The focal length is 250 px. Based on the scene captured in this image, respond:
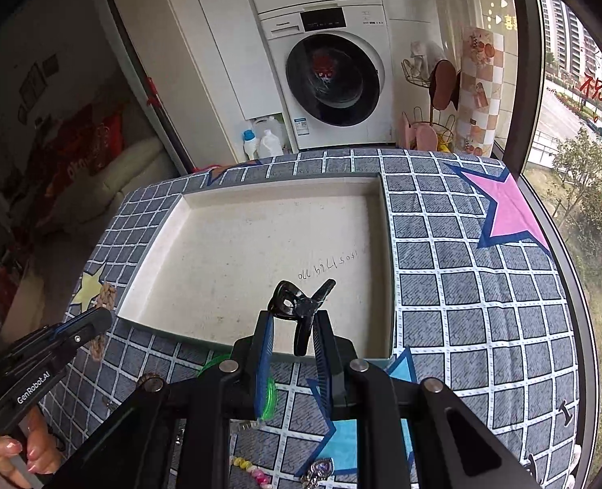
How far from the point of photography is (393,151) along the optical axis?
34.8 centimetres

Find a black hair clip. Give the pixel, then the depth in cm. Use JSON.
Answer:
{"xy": [300, 304], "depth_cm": 12.0}

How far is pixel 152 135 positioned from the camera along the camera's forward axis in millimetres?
1090

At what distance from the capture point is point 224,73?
105.7 centimetres

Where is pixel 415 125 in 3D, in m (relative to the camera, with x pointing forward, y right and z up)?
(1.059, 0.581, 0.608)

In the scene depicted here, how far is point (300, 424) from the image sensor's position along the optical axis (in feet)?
0.52

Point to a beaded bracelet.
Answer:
(258,477)

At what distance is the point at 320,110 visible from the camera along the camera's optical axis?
3.766 ft

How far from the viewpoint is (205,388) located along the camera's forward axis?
58mm

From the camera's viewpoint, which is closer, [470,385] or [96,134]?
[470,385]

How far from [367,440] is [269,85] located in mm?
1429

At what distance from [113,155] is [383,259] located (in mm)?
1677

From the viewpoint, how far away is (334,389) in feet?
0.21

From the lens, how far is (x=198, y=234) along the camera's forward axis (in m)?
0.32

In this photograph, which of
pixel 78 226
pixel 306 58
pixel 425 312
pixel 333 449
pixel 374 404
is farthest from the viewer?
pixel 78 226

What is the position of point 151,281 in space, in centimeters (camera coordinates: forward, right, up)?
(28.3, -19.7, -4.7)

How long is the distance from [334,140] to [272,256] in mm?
1262

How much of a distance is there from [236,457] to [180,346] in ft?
0.42

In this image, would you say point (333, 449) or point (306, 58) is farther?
point (306, 58)

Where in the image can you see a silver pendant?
(318, 471)
